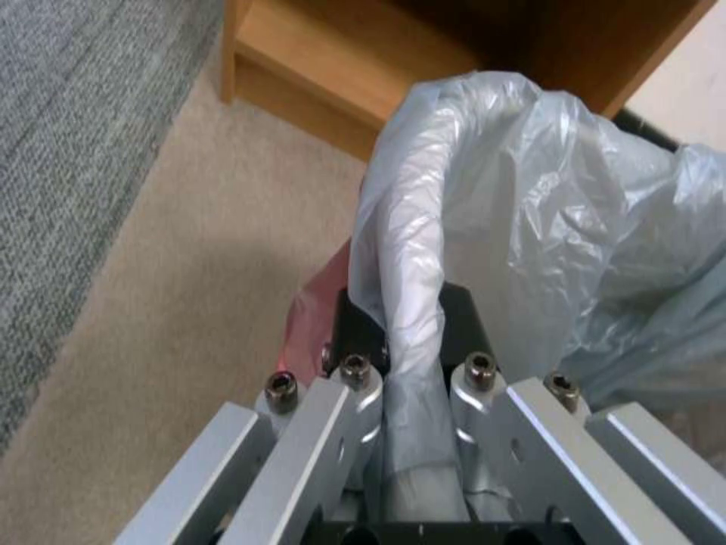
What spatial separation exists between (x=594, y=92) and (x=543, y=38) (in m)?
0.152

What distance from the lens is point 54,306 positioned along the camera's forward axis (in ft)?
0.965

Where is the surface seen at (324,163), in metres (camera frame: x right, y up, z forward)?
(-0.047, 0.100, 0.454)

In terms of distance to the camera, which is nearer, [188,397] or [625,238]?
[625,238]

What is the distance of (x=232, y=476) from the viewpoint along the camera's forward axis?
74mm

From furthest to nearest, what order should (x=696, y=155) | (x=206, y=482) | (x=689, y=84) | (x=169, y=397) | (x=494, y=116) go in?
(x=689, y=84) → (x=169, y=397) → (x=696, y=155) → (x=494, y=116) → (x=206, y=482)

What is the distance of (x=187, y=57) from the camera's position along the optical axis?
1.440 feet

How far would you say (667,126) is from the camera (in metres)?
0.762

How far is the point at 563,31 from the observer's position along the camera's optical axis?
18.42 inches

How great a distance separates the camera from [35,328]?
0.284 m

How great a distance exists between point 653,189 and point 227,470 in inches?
6.51

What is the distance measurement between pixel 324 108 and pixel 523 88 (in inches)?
13.34

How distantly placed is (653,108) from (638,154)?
0.799m

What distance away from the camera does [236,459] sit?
75 millimetres

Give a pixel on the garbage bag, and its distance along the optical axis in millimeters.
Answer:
[408, 250], 92 millimeters

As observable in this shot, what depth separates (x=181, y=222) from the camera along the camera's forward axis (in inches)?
14.11

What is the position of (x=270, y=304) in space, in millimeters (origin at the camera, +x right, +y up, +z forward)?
(-91, -24, 362)
